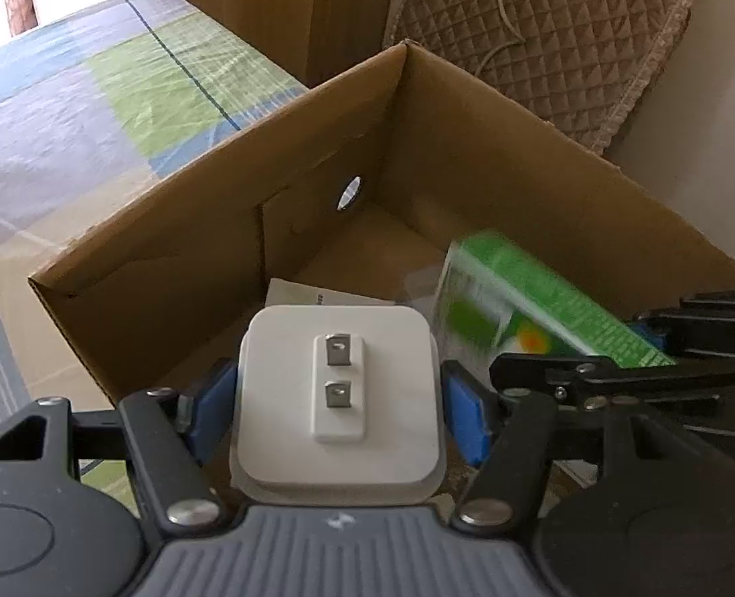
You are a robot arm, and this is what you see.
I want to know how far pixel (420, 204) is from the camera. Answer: ~12.3 in.
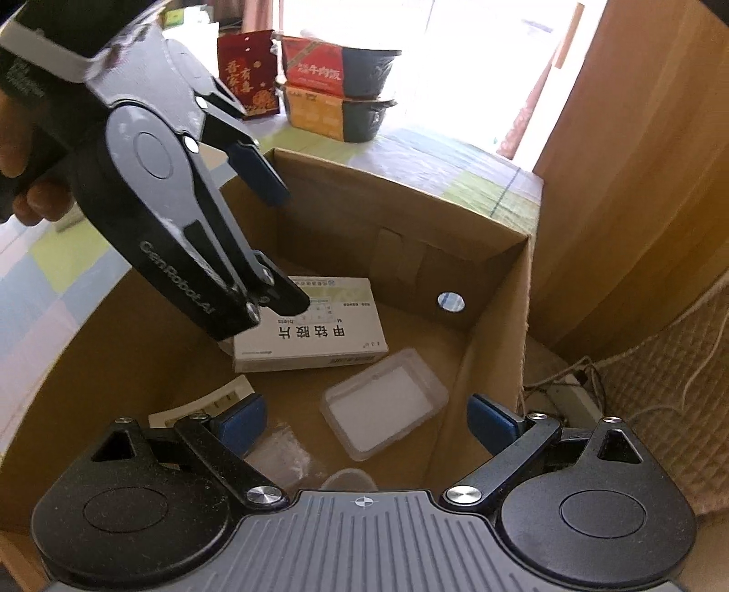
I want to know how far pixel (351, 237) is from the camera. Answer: ~11.1 in.
